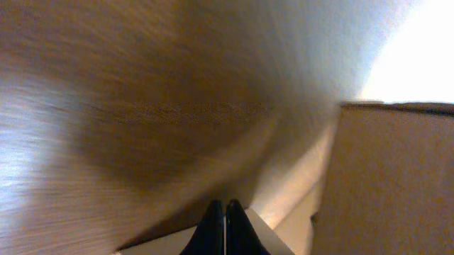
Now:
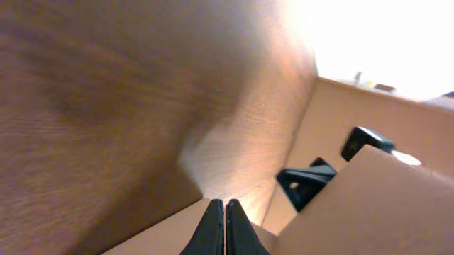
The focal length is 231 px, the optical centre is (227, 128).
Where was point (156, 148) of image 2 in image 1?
[263, 147]
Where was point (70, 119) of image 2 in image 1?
[249, 95]
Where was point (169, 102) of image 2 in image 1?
[295, 109]
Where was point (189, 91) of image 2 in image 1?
[309, 106]
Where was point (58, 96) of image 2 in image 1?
[258, 71]
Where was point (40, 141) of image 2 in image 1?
[225, 106]
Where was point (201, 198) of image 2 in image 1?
[250, 207]
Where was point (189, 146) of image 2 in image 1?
[277, 156]
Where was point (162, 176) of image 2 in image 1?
[249, 175]
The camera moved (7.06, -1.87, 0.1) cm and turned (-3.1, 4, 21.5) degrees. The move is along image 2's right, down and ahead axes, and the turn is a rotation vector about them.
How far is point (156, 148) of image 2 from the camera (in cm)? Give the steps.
Match in image 1: (263, 147)
Lens distortion: small
Corrected for the turn = (263, 147) rotated by (3.1, -4, -21.5) degrees = (249, 123)
Disparity in x = 249 - 156 = 93 px
Pixels from centre = 249 - 227 = 22 px
Depth = (focal length * move right - pixels from centre * move ahead) / disparity = (231 * 7.06 - 22 * 0.1) / 93 = (1630.86 - 2.2) / 93 = 1628.66 / 93 = 17.5 cm
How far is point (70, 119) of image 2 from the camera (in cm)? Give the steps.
Match in image 1: (249, 95)
Lens distortion: small
Corrected for the turn = (249, 95) rotated by (3.1, -4, -21.5) degrees = (217, 80)
Disparity in x = 217 - 70 = 147 px
Pixels from centre = 217 - 227 = -10 px
Depth = (focal length * move right - pixels from centre * move ahead) / disparity = (231 * 7.06 - (-10) * 0.1) / 147 = (1630.86 - (-1)) / 147 = 1631.86 / 147 = 11.1 cm
